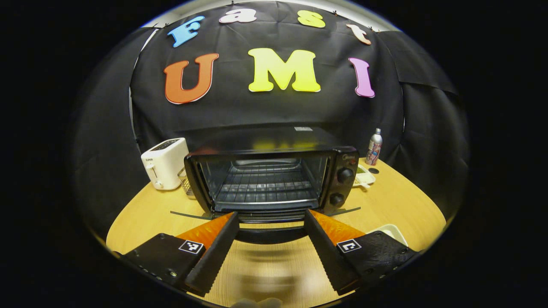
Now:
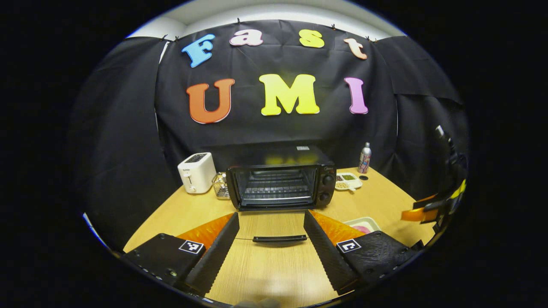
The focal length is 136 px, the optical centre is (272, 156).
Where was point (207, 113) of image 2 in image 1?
[184, 92]
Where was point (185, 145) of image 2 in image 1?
[159, 131]
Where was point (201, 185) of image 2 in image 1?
[168, 179]
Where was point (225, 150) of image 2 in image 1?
[203, 134]
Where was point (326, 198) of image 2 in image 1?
[339, 201]
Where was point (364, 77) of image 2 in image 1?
[369, 60]
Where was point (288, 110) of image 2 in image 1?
[283, 86]
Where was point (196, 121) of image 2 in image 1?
[171, 102]
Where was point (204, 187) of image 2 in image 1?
[172, 182]
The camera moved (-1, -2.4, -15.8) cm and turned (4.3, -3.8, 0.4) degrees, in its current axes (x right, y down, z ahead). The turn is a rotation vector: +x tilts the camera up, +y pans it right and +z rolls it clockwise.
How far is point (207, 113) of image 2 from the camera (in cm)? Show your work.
In image 1: (184, 92)
Lens distortion: too large to triangulate
Estimated depth ≈ 69.9 cm
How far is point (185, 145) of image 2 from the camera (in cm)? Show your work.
In image 1: (159, 131)
Lens distortion: too large to triangulate
Estimated depth ≈ 72.8 cm
